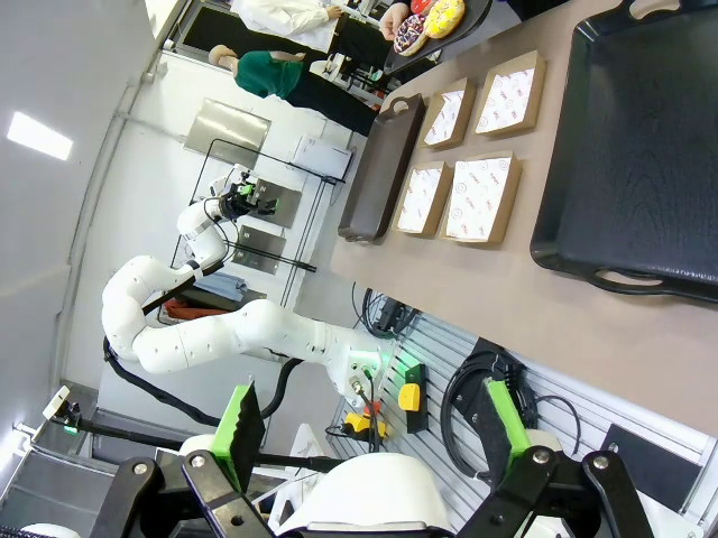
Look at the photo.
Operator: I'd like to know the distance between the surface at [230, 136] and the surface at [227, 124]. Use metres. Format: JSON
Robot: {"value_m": 0.14}
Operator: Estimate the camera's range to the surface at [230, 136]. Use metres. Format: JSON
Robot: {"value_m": 4.03}
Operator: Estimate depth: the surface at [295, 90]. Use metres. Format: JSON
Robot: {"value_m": 2.69}
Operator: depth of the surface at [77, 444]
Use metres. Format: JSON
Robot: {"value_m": 3.26}
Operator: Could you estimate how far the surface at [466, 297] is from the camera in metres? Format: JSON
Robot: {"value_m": 0.60}
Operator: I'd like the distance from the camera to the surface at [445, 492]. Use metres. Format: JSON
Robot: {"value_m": 0.70}
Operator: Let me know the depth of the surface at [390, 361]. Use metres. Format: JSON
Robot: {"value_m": 1.02}
